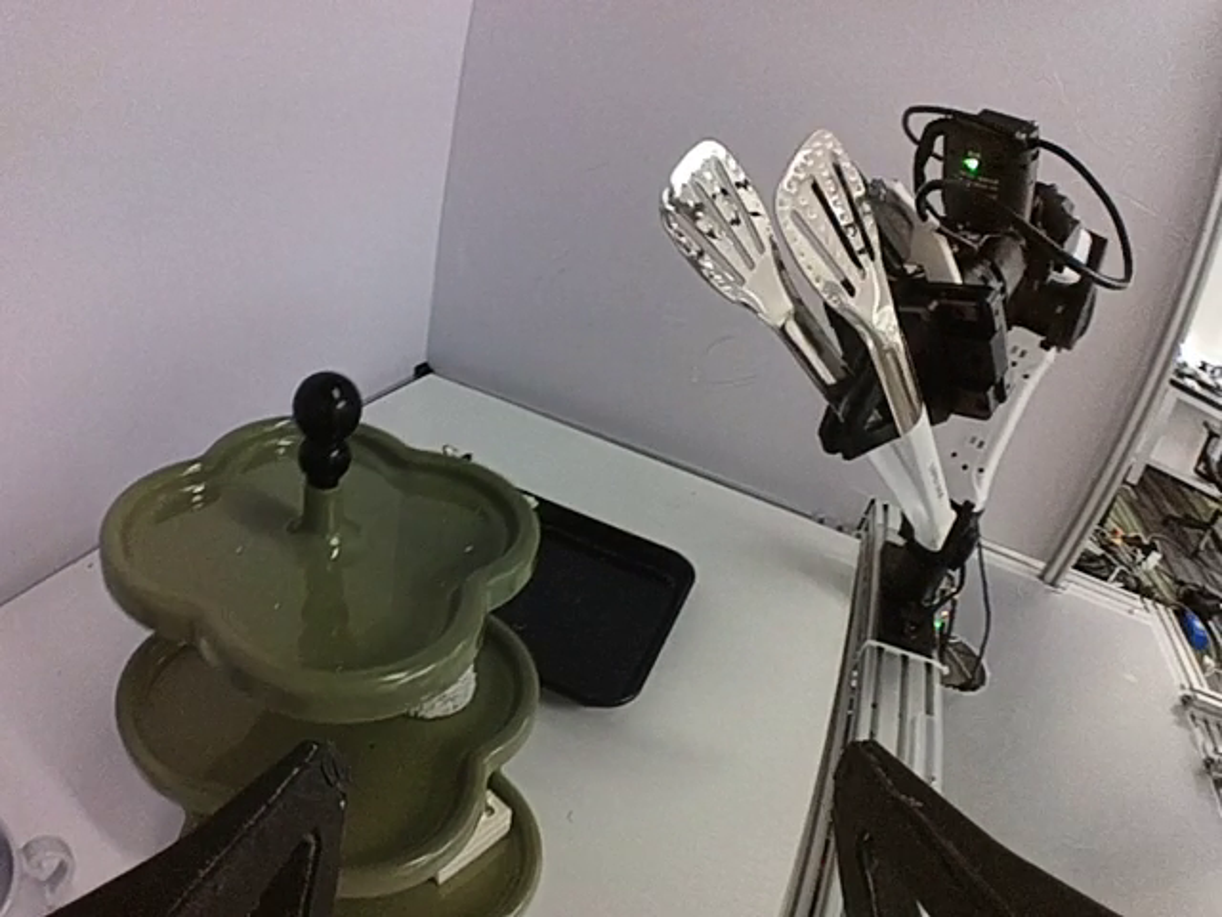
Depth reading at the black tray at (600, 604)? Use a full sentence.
In this image, the depth of the black tray at (600, 604) is roughly 63.4 centimeters.

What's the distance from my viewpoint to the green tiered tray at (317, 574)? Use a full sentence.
The distance between the camera and the green tiered tray at (317, 574) comes out to 25.6 centimeters.

